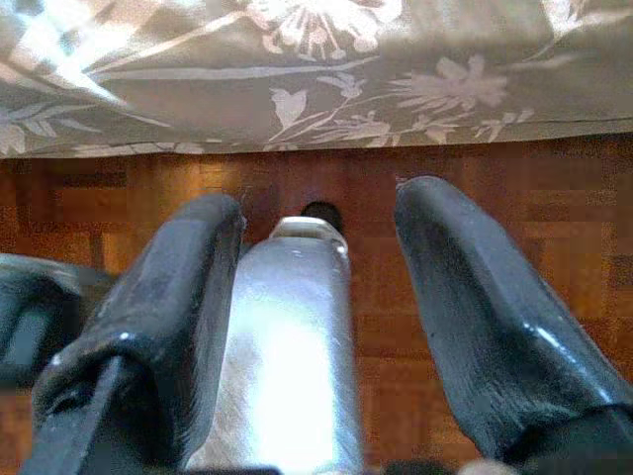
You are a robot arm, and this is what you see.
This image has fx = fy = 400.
(1) Determine whether the point at (82, 97) is positioned farther from the camera than the point at (197, 266). True or false?
Solution: true
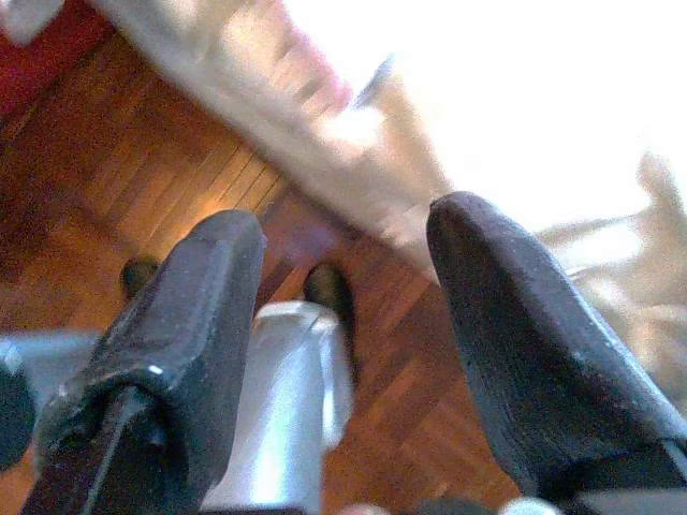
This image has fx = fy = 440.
(2) Determine whether the point at (238, 191) is positioned farther from the camera than the point at (465, 164). True or false?
Solution: true
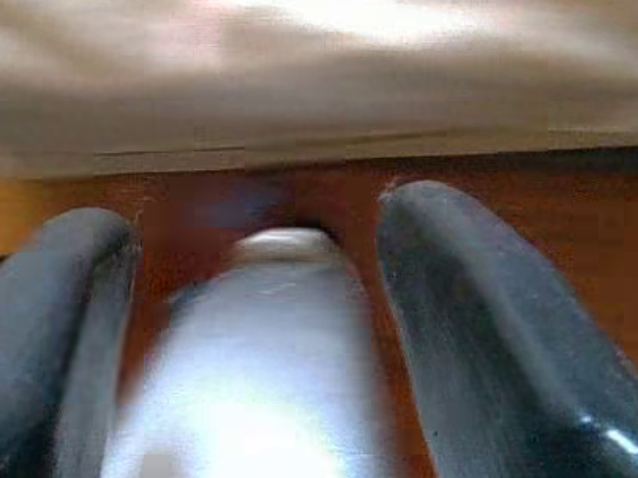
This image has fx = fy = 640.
(3) Determine whether the point at (299, 103) is positioned farther from the camera than the point at (40, 5). True or false?
Solution: true
